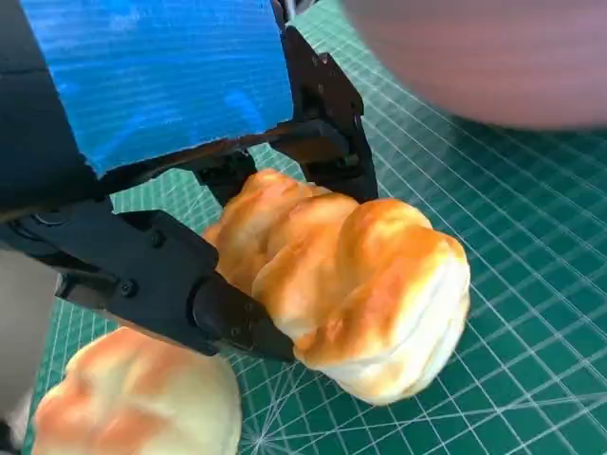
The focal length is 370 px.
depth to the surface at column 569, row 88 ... 10.8 cm
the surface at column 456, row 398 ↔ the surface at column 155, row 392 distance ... 9.6 cm
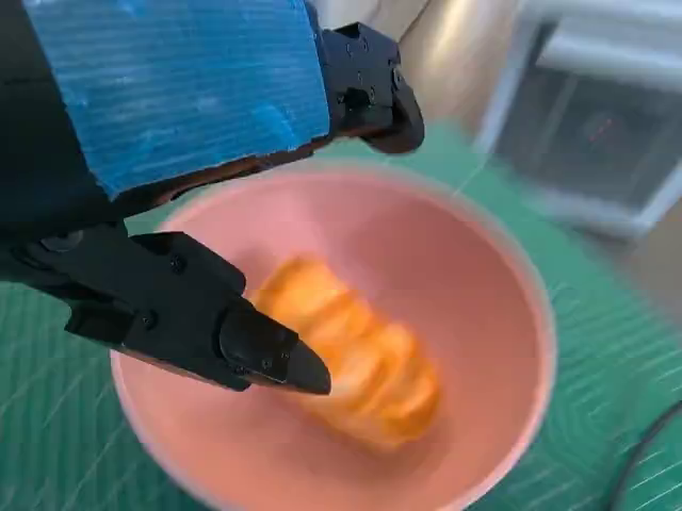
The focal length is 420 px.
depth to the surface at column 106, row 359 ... 27.5 cm
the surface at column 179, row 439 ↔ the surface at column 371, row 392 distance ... 8.3 cm
